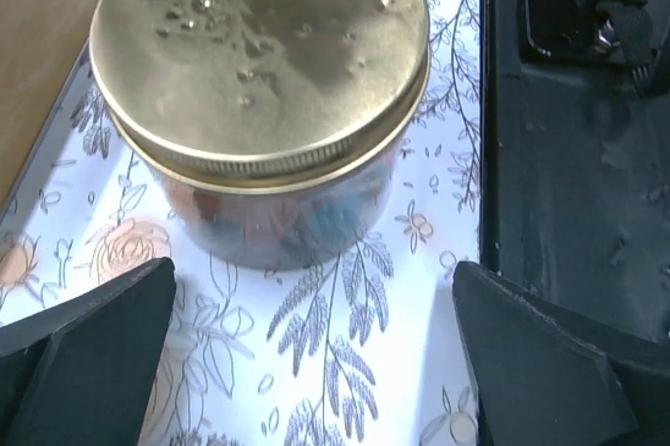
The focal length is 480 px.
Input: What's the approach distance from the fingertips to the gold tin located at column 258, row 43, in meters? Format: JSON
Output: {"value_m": 0.019}
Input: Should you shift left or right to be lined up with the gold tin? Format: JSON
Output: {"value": "left"}
